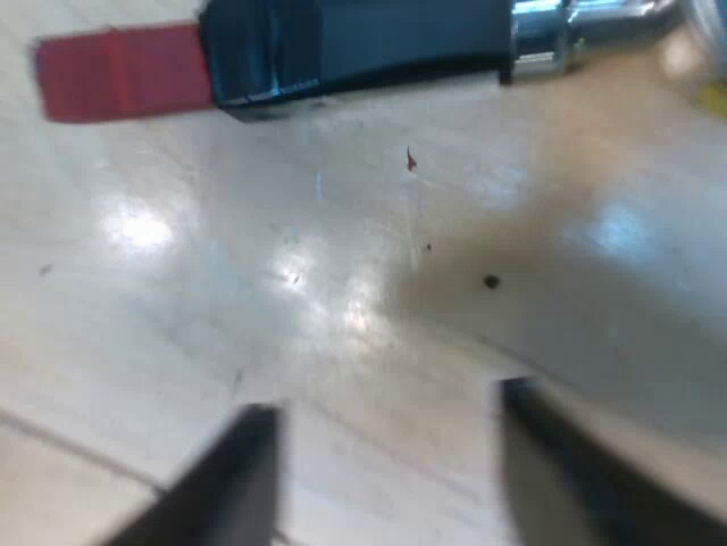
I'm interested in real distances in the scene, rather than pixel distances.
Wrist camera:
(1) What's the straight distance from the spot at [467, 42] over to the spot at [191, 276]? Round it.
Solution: My estimate is 4 inches.
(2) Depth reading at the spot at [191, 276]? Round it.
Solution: That's 8 inches.
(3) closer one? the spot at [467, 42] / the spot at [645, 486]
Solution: The spot at [645, 486], it seems.
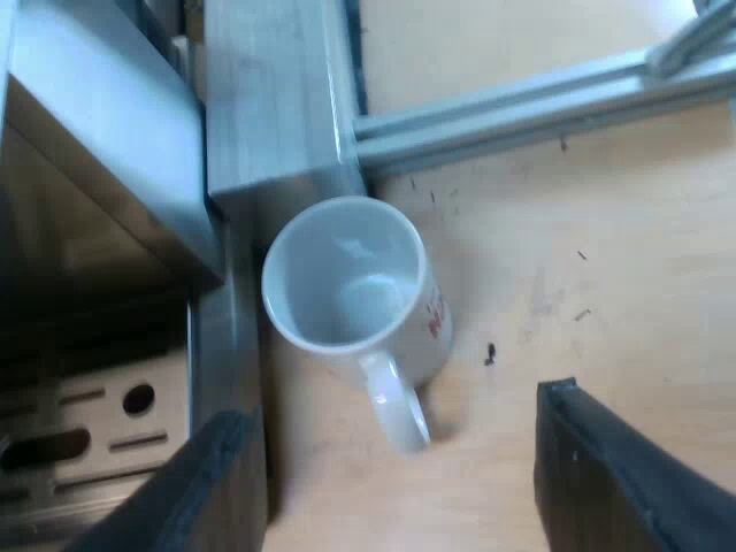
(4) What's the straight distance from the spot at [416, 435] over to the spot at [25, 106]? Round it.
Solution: My estimate is 9 inches.
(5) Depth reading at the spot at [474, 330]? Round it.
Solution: That's 16 inches.
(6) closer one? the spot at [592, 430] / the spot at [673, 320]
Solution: The spot at [592, 430], it seems.
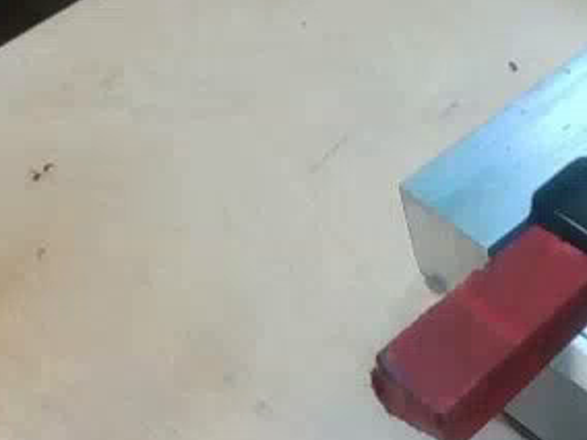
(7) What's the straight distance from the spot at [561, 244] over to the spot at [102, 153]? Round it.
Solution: My estimate is 15 inches.
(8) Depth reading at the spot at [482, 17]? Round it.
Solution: That's 24 inches.
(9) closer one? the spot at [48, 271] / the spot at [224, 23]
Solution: The spot at [48, 271], it seems.
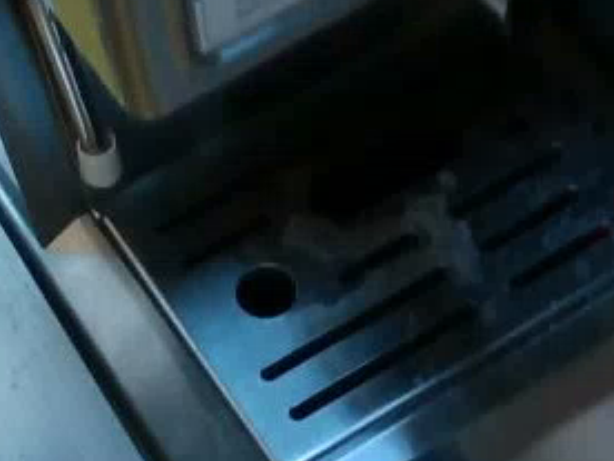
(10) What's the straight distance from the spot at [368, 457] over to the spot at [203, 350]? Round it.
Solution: My estimate is 2 inches.
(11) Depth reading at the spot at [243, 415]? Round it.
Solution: That's 15 inches.
